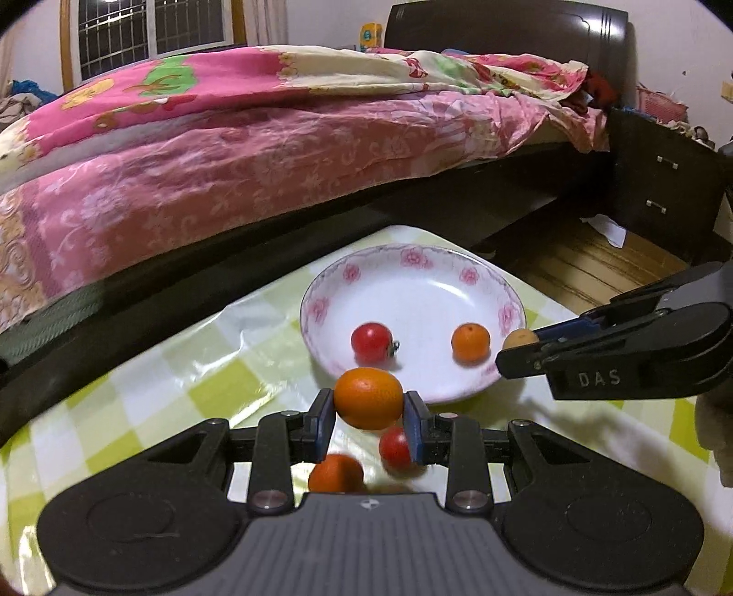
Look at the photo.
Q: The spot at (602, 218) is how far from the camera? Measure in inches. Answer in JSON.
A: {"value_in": 43.9}
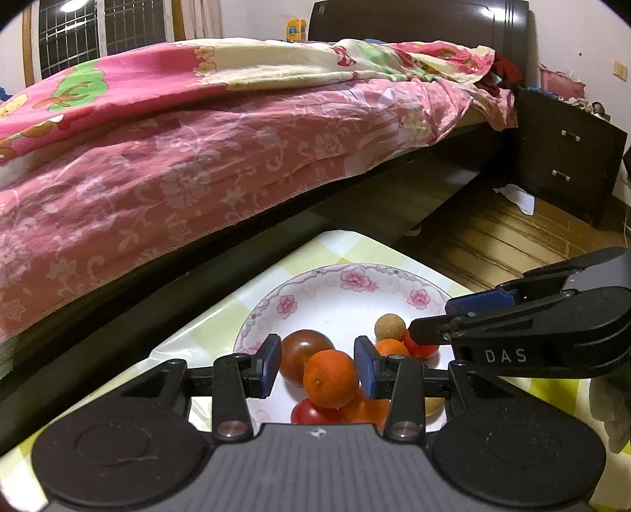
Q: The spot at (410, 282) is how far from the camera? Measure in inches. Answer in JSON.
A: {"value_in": 9.6}
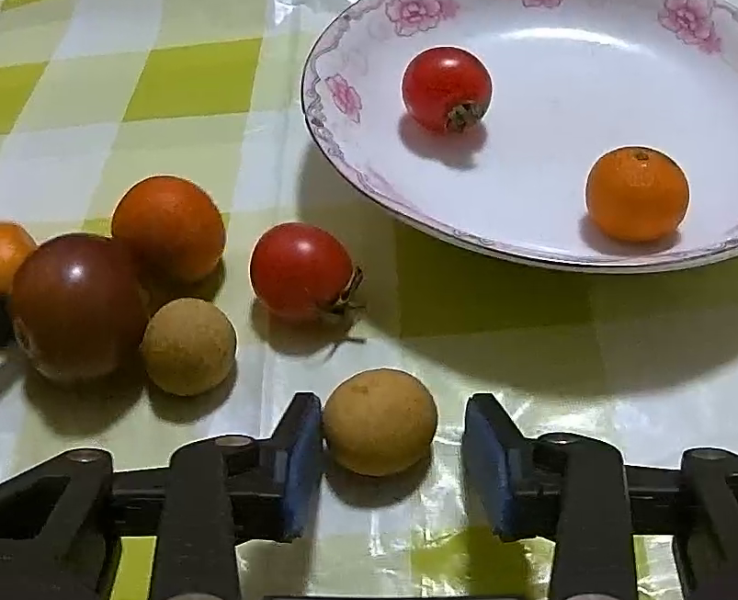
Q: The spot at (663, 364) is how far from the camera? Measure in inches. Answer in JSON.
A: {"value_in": 6.9}
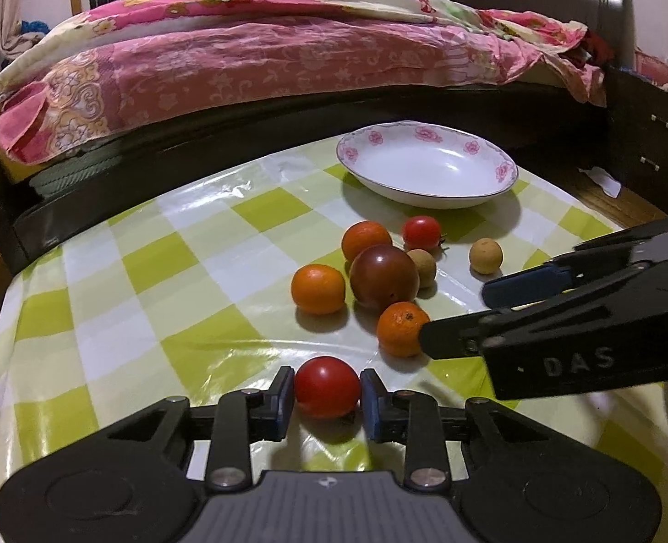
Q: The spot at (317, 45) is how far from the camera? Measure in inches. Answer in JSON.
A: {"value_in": 13.7}
